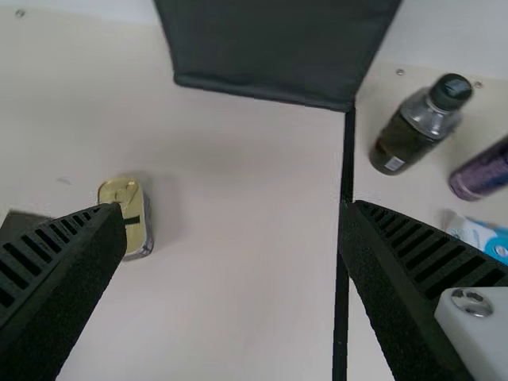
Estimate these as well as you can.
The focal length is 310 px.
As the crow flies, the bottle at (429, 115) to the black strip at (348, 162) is 14.4cm.
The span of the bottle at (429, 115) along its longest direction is 16.6cm.
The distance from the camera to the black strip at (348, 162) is 48.9cm.
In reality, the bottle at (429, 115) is 6.6cm wide.
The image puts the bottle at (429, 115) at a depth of 36.6cm.
